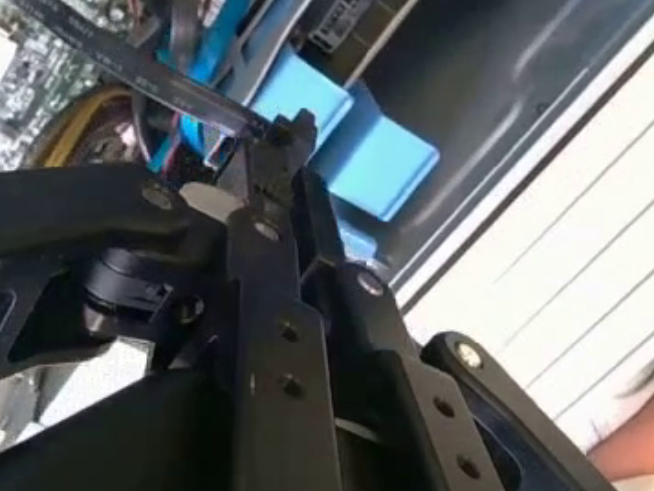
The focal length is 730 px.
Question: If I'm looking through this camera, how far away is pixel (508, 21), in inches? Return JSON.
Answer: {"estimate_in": 9.5}

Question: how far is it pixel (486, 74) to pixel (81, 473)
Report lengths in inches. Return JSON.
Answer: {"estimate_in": 7.9}

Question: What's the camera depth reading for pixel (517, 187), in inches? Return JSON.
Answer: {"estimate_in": 8.0}

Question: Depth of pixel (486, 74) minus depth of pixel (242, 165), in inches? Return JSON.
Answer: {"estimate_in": 3.8}

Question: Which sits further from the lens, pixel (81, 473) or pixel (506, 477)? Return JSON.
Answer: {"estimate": "pixel (506, 477)"}

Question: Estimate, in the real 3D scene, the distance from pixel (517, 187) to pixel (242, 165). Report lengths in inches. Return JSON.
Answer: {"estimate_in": 3.6}

